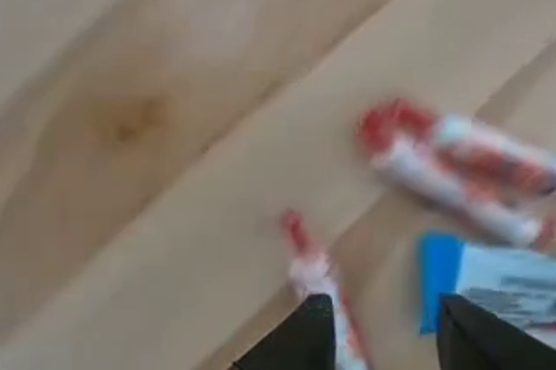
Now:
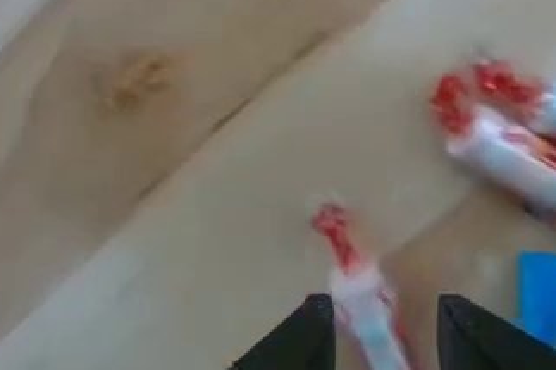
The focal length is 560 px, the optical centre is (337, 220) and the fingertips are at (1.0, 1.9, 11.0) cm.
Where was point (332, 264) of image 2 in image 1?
[291, 253]
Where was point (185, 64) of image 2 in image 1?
[174, 106]
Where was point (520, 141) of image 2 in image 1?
[424, 156]
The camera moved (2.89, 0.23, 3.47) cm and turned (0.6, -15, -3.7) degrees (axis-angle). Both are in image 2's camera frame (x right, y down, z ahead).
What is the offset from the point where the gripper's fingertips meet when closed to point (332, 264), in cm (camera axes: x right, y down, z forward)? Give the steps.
Match in image 1: (291, 253)
Lens distortion: small
Corrected for the turn = (291, 253) rotated by (-0.6, 15, 3.7) degrees = (436, 261)
Shift in x = 436 - 332 = 104 px
Pixels from centre = 436 - 337 = 99 px
Depth = (focal length * move right - pixels from centre * move ahead) / shift = (560 * 2.89 - 99 * 3.47) / 104 = (1618.4 - 343.53) / 104 = 1274.87 / 104 = 12.3 cm
Right of the camera = (x - centre x) * depth / focal length = (332 - 337) * 12.3 / 560 = -0.1 cm
Down from the camera = (y - centre y) * depth / focal length = (264 - 220) * 12.3 / 560 = 1.0 cm
Offset = (right, down, depth) - fingertips = (-0.1, 1.0, 12.3) - (1.0, 1.9, 11.0) = (-1.1, -0.9, 1.3) cm
Would the fingertips close on that exact spot? no
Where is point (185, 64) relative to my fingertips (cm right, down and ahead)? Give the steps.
Match in image 1: (174, 106)
Lens distortion: small
Corrected for the turn = (174, 106) rotated by (-0.6, 15, 3.7) degrees = (332, 111)
Shift in x = 332 - 185 = 147 px
Pixels from centre = 332 - 337 = -5 px
Depth = (focal length * move right - pixels from centre * move ahead) / shift = (560 * 2.89 - (-5) * 3.47) / 147 = (1618.4 - (-17.35)) / 147 = 1635.75 / 147 = 11.1 cm
Right of the camera = (x - centre x) * depth / focal length = (185 - 337) * 11.1 / 560 = -3.0 cm
Down from the camera = (y - centre y) * depth / focal length = (64 - 220) * 11.1 / 560 = -3.1 cm
Offset = (right, down, depth) - fingertips = (-3.0, -3.1, 11.1) - (1.0, 1.9, 11.0) = (-4.0, -5.0, 0.1) cm
Would the fingertips close on that exact spot? no
